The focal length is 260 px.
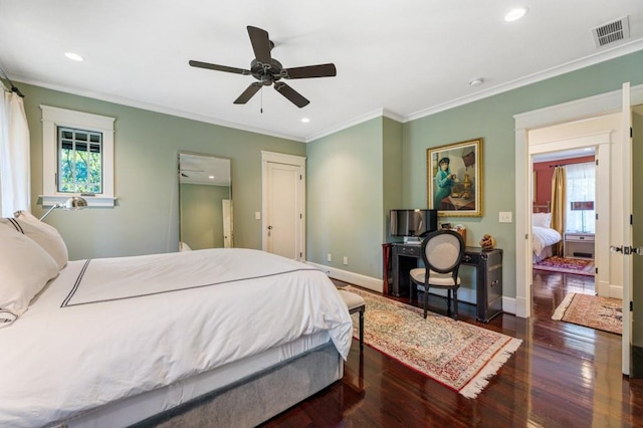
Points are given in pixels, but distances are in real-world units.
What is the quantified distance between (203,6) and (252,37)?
507 millimetres

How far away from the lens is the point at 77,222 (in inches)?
127

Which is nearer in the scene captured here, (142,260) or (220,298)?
(220,298)

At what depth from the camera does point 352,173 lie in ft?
14.4

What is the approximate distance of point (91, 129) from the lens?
328cm

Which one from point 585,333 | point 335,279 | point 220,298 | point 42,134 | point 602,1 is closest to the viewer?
point 220,298

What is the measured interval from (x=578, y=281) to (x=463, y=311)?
9.59 ft

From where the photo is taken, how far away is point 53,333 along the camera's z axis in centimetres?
101

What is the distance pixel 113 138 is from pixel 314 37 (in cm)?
295

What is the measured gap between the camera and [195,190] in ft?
13.2

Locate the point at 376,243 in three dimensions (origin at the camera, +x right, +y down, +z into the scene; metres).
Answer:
(0.84, 0.45, 4.02)

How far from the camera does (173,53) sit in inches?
98.0

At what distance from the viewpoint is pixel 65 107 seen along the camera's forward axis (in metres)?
3.15

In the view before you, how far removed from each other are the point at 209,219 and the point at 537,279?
573 centimetres

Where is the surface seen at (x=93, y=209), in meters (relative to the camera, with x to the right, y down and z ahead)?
(-2.88, -0.06, 3.32)

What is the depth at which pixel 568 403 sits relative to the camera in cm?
166

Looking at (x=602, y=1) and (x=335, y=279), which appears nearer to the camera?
(x=602, y=1)

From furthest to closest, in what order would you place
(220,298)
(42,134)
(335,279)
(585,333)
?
(335,279) → (42,134) → (585,333) → (220,298)

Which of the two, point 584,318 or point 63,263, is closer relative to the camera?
point 63,263

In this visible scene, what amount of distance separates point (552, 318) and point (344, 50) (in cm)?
362

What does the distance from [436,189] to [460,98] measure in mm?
1231

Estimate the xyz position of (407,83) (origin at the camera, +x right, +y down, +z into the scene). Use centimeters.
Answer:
(102, -154, 311)

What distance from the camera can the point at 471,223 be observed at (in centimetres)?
350
